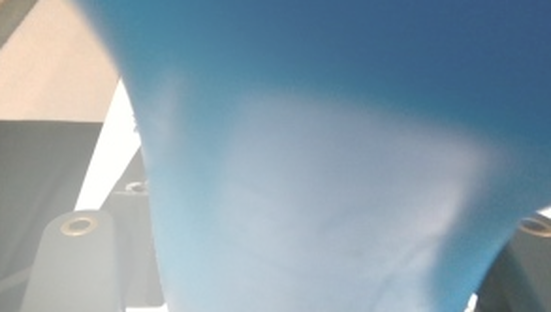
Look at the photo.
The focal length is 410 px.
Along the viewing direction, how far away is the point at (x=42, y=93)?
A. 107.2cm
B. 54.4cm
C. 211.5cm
A. 107.2cm
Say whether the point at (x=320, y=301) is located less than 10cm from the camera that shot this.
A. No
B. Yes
B. Yes
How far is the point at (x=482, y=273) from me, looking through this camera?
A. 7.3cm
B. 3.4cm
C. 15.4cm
A. 7.3cm
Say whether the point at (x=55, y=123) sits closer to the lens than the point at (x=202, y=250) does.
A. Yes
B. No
B. No
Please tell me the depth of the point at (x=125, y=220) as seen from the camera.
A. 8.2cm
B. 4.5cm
A. 8.2cm
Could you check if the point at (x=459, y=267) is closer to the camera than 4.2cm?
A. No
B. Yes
A. No
